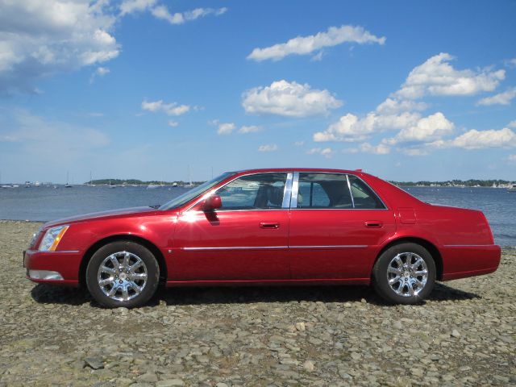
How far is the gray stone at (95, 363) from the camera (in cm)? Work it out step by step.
Endpoints: (83, 363), (104, 363)
True size: about 15.8 cm
Size in pixels = 104 - 83 = 21 px
Focal length: about 460 px
Distance from the camera = focal length * true size / size in pixels = 460 * 15.8 / 21 = 346.1 cm
